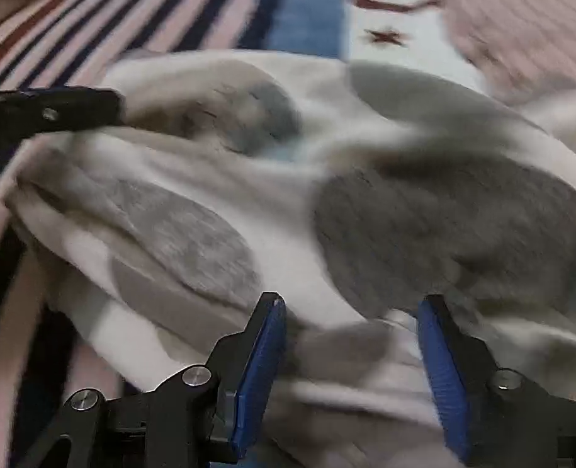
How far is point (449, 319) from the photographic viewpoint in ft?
0.31

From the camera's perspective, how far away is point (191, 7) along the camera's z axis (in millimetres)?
381

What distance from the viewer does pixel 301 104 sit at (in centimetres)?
14.5

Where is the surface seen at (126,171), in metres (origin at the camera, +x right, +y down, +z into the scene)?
(-0.070, -0.025, 0.155)

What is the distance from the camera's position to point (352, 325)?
12.1 cm

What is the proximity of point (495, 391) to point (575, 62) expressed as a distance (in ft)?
0.65

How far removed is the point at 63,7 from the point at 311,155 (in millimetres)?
618

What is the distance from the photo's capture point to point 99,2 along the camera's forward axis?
45.9 cm

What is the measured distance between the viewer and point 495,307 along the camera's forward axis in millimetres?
111

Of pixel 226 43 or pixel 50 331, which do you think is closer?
pixel 50 331

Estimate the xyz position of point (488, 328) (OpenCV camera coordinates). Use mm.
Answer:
(61, 31, 106)

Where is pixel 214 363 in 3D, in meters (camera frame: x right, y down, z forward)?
(-0.018, 0.030, 0.087)

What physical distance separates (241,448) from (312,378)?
53 millimetres

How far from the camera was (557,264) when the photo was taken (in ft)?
0.34

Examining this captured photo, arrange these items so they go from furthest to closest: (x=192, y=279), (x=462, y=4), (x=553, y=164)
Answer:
(x=462, y=4) > (x=192, y=279) > (x=553, y=164)

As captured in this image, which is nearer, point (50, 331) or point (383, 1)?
point (50, 331)

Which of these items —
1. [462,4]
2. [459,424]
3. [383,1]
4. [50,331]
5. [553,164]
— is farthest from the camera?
[383,1]

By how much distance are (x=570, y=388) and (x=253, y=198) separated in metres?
0.13

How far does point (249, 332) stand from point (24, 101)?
131 millimetres

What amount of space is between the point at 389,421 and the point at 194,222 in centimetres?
9.8

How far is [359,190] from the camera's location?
12.7 cm

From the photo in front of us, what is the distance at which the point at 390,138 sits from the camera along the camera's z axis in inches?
4.93

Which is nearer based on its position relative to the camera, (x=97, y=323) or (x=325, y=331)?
(x=325, y=331)
